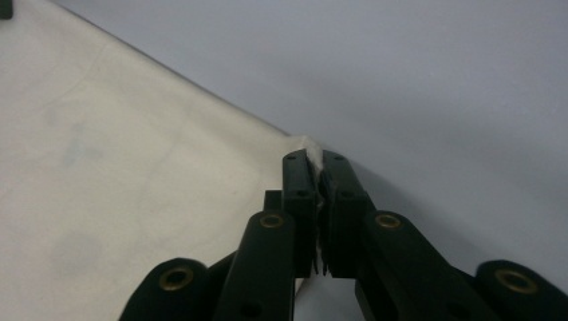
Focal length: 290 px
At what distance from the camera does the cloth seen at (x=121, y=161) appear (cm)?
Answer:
14.1 centimetres
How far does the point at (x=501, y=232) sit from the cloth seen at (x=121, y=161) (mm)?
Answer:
162 millimetres
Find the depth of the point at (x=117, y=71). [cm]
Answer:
16.8 centimetres
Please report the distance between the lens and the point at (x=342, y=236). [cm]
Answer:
7.8 centimetres
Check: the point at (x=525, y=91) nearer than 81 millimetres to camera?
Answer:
nope
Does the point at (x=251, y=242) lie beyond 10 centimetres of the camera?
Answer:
nope
